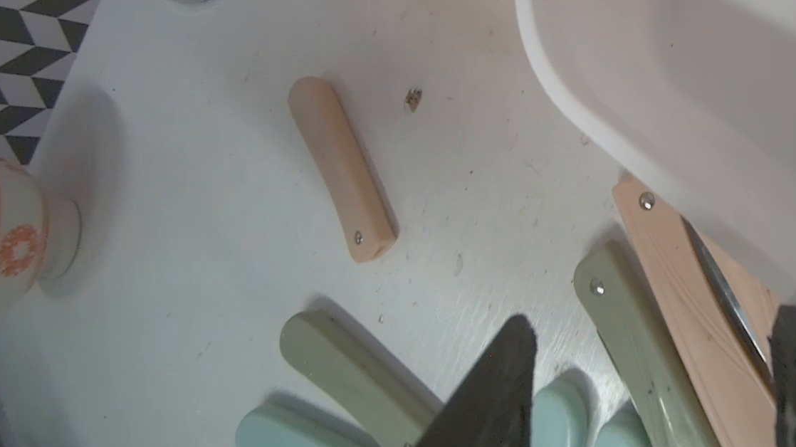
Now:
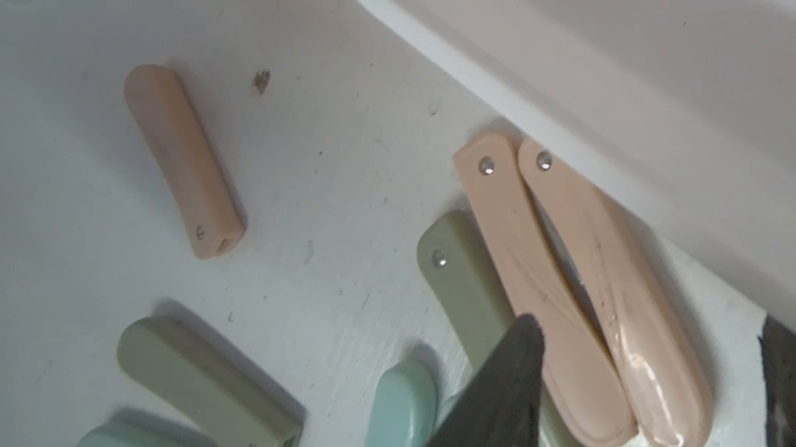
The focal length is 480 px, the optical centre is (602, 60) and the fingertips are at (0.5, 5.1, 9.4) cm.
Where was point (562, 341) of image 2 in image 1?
[726, 382]
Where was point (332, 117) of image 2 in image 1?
[483, 139]
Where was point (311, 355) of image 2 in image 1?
[459, 363]
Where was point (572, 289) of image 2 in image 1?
[737, 331]
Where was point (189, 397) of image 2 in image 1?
[345, 390]
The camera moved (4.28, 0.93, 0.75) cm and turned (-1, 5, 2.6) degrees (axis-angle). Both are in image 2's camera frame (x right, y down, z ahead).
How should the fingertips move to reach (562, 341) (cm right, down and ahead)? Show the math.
Same point in image 1: (726, 382)
Lens distortion: small
Corrected for the turn = (726, 382) rotated by (1, -5, -2.6) degrees = (695, 359)
Shift in x = 695 - 562 = 133 px
Pixels from centre = 695 - 602 = 93 px
Depth = (focal length × move right - pixels from centre × move ahead) / shift = (480 × 4.28 - 93 × 0.75) / 133 = (2054.4 - 69.75) / 133 = 1984.65 / 133 = 14.9 cm
Right of the camera ≈ -1.3 cm
Down from the camera ≈ 8.2 cm
From the fingertips = (right, down, depth) - fingertips = (-1.3, 8.2, 14.9) - (0.5, 5.1, 9.4) = (-1.8, 3.1, 5.5) cm
If I closed now, would that point be between the fingertips? no
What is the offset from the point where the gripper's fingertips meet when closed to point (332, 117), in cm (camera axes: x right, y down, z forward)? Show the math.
Same point in image 1: (483, 139)
Lens distortion: small
Corrected for the turn = (483, 139) rotated by (1, -5, -2.6) degrees = (442, 139)
Shift in x = 442 - 332 = 110 px
Pixels from centre = 442 - 602 = -160 px
Depth = (focal length × move right - pixels from centre × move ahead) / shift = (480 × 4.28 - (-160) × 0.75) / 110 = (2054.4 - (-120)) / 110 = 2174.4 / 110 = 19.8 cm
Right of the camera = (x - centre x) × depth / focal length = (332 - 602) × 19.8 / 480 = -11.1 cm
Down from the camera = (y - centre y) × depth / focal length = (117 - 60) × 19.8 / 480 = 2.4 cm
From the fingertips = (right, down, depth) - fingertips = (-11.1, 2.4, 19.8) - (0.5, 5.1, 9.4) = (-11.6, -2.7, 10.4) cm
If I closed now, would that point be between the fingertips? no
